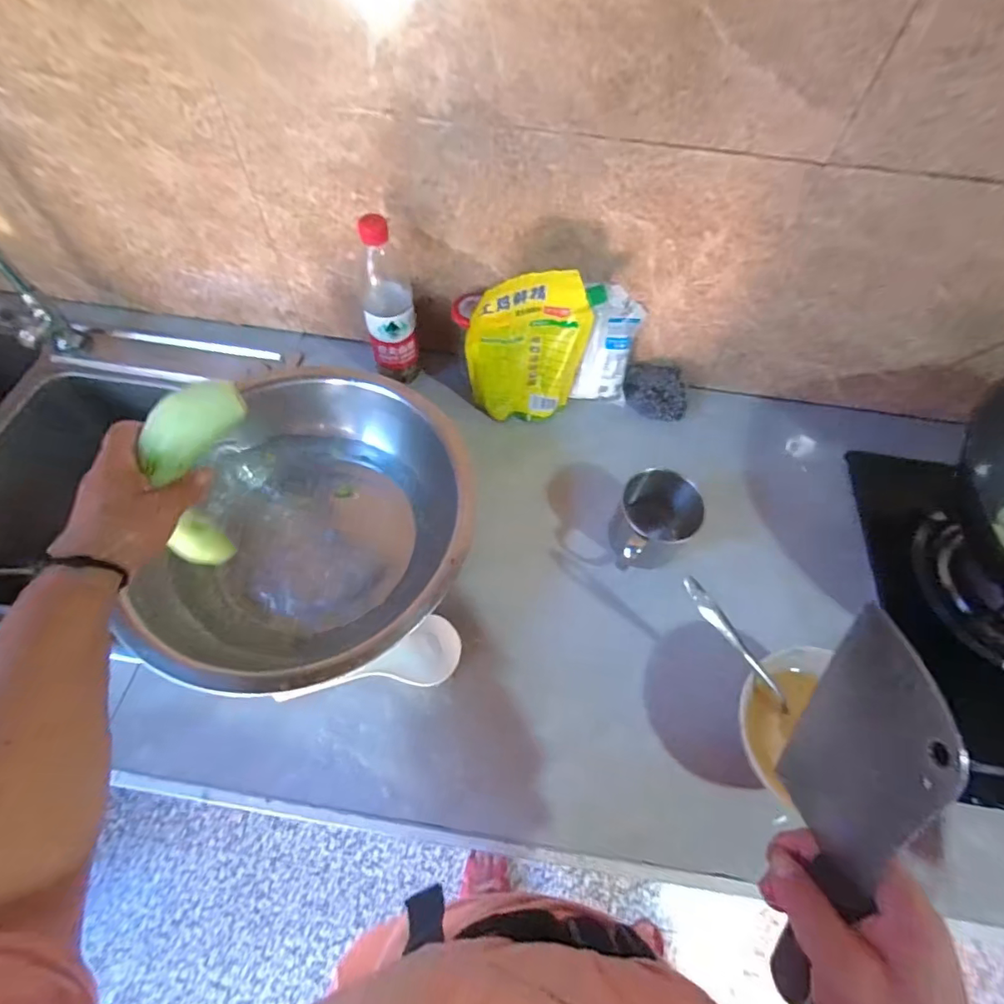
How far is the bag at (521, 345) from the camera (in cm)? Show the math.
Edge pixels: (528, 273), (528, 420)
True span ≈ 18.0 cm
Span in the image = 420 − 273 = 147 px
Focal length ≈ 500 px
Distance = focal length × true span ÷ span in the image = 500 × 18.0 ÷ 147 = 61.2 cm
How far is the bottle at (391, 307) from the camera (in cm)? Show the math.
Edge pixels: (376, 214), (398, 380)
True span ≈ 21.1 cm
Span in the image = √((398 − 376)² + (380 − 214)²) = 167 px
Distance = focal length × true span ÷ span in the image = 500 × 21.1 ÷ 167 = 63.2 cm
